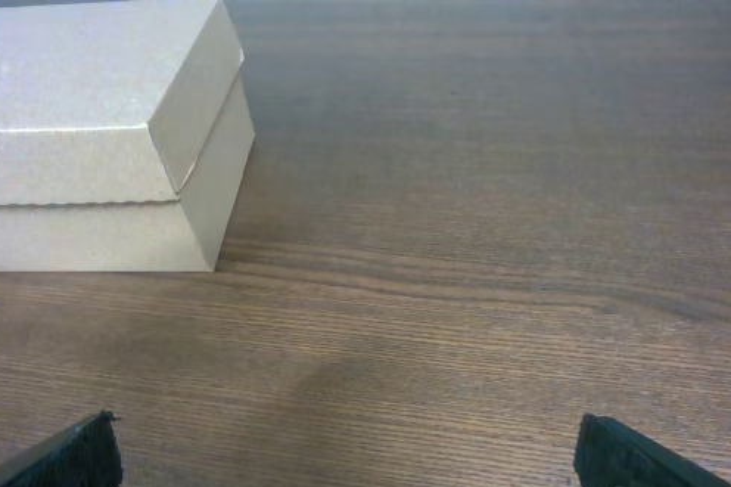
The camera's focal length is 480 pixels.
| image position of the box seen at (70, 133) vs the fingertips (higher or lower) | higher |
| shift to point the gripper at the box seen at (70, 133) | 12 cm left / 4 cm up |
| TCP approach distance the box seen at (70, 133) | 14 cm |
